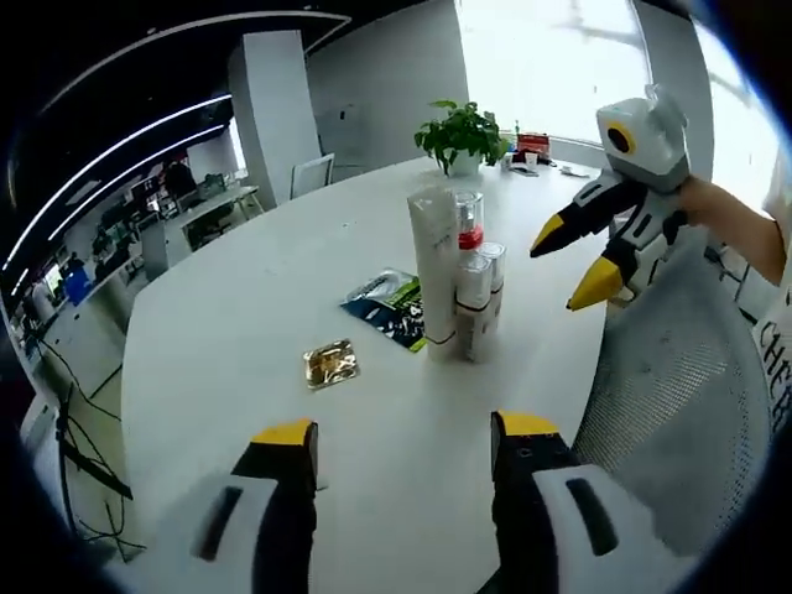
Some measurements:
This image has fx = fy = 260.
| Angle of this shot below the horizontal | 37 degrees |
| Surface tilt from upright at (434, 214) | 8 degrees |
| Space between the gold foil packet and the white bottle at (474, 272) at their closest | 11.5 cm |
